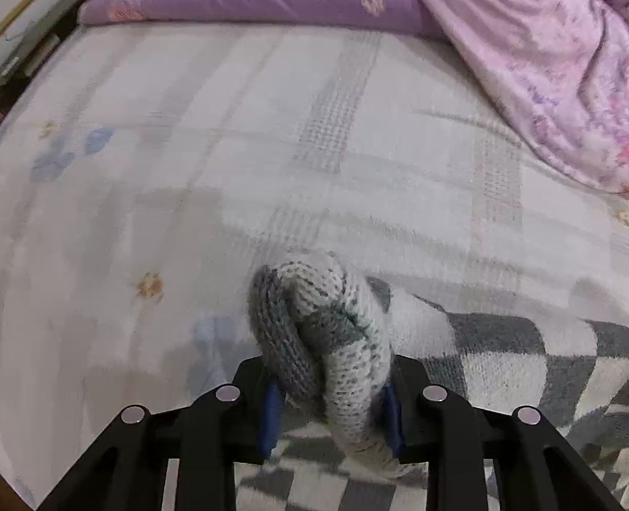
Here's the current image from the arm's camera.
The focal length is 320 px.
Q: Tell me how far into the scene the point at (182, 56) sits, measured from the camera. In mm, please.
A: Around 403 millimeters
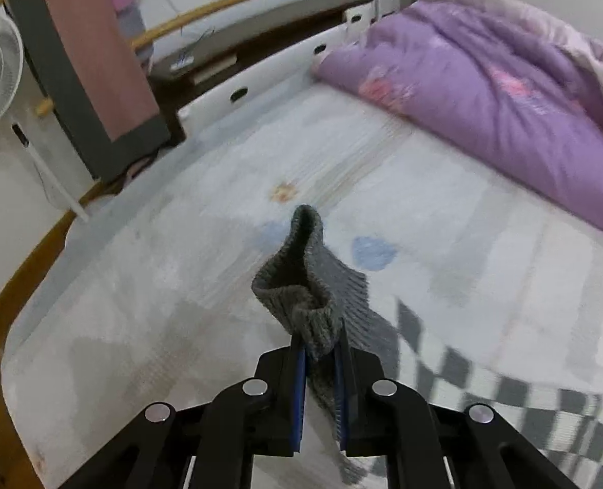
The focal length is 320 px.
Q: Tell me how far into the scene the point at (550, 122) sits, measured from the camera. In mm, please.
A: Around 400 millimeters
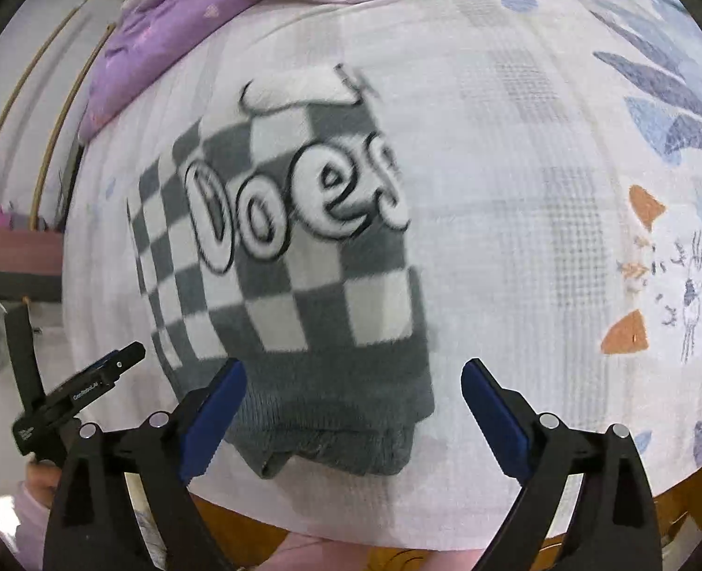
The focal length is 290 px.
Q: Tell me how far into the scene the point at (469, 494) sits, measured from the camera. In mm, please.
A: Around 197 millimeters
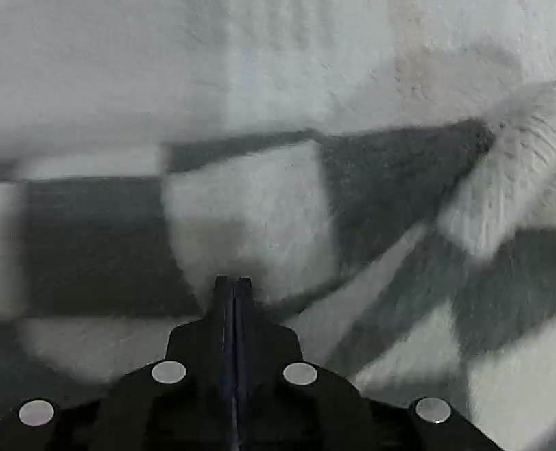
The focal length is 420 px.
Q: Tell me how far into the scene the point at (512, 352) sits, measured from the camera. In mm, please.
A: Around 146 millimeters
